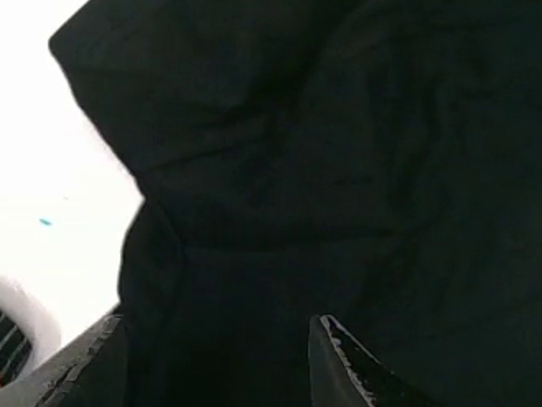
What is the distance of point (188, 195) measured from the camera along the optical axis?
0.662 ft

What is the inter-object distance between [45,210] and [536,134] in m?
0.162

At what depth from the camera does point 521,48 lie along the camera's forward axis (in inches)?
8.11

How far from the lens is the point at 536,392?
21.1cm

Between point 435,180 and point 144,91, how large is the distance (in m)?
0.096

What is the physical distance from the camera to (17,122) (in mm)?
210

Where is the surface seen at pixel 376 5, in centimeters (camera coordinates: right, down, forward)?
(3.3, -6.2, 20.5)

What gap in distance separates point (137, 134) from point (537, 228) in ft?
0.432

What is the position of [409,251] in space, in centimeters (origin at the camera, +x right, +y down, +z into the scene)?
(4.4, 1.6, 20.8)

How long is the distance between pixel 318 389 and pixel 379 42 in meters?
0.119

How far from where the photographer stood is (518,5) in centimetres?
20.6

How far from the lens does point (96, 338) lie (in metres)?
0.122

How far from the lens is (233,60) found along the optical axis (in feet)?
0.637

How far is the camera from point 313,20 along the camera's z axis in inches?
7.88

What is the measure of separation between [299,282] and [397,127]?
0.192 ft

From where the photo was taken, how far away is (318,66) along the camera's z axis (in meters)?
0.205

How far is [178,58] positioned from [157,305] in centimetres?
7.8

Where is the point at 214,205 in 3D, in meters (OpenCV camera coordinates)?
(-0.018, 0.001, 0.203)
